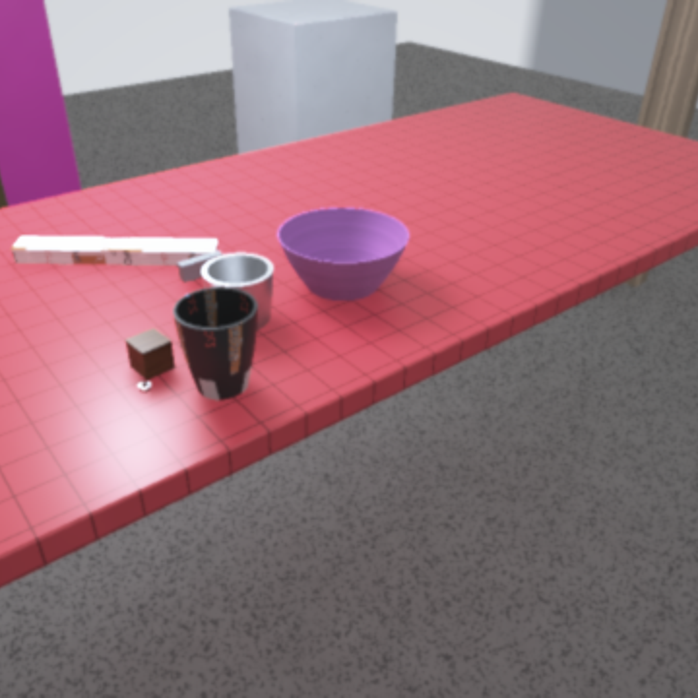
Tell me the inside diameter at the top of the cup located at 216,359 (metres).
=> 0.066
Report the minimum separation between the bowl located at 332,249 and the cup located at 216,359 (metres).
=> 0.118
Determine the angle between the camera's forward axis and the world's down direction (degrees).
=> 56
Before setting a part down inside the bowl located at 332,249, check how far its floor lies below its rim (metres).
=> 0.058
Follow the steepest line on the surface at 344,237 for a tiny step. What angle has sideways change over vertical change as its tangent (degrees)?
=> 28
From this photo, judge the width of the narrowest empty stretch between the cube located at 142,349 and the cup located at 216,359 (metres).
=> 0.024
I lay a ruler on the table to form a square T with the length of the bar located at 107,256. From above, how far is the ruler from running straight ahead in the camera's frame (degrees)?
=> 0
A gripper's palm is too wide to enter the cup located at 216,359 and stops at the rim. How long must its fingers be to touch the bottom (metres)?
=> 0.075
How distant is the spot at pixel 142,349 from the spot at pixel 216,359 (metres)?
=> 0.087
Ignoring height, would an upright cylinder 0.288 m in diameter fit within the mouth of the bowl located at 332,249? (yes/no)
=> no
